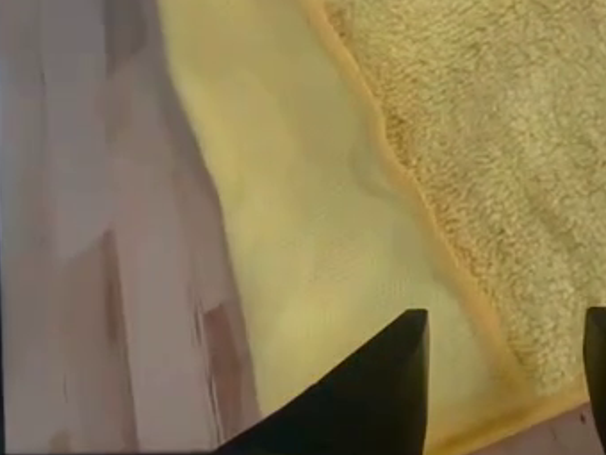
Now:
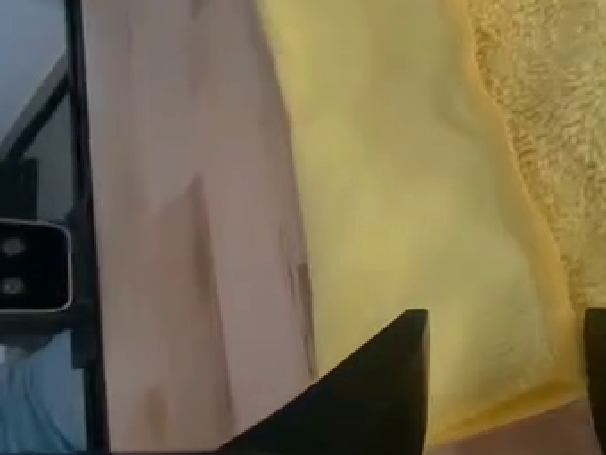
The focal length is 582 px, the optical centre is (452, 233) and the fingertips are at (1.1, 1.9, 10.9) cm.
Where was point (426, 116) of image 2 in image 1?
[347, 186]
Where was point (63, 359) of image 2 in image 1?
out of view
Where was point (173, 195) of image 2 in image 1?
[83, 246]
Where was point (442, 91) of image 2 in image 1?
[360, 166]
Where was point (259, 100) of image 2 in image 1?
[170, 163]
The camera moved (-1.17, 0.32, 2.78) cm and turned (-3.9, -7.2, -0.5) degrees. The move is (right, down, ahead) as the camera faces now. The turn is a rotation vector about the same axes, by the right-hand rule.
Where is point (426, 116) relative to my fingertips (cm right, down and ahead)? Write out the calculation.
In image 1: (347, 186)
Lens distortion: small
With the camera's turn undone = (347, 186) rotated by (3.9, 7.2, 0.5) degrees = (421, 146)
Shift in y = 146 - 116 = 30 px
Pixels from centre = 146 - 233 = -87 px
Depth = (focal length * move down - pixels from centre * move ahead) / shift = (582 * 0.32 - (-87) * 2.78) / 30 = (186.24 - (-241.86)) / 30 = 428.1 / 30 = 14.3 cm
Right of the camera = (x - centre x) * depth / focal length = (426 - 452) * 14.3 / 582 = -0.6 cm
Down from the camera = (y - centre y) * depth / focal length = (116 - 233) * 14.3 / 582 = -2.9 cm
From the fingertips = (right, down, depth) - fingertips = (-0.6, -2.9, 14.3) - (1.1, 1.9, 10.9) = (-1.7, -4.8, 3.4) cm
Between the fingers? no
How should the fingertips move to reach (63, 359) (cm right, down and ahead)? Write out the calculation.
In image 1: out of view, so can't triangulate
Depth: about 27.3 cm
Right of the camera: about -18.5 cm
Down from the camera: about 6.0 cm
From the fingertips = (right, down, depth) - fingertips = (-18.5, 6.0, 27.3) - (1.1, 1.9, 10.9) = (-19.6, 4.1, 16.4) cm
Between the fingers? no
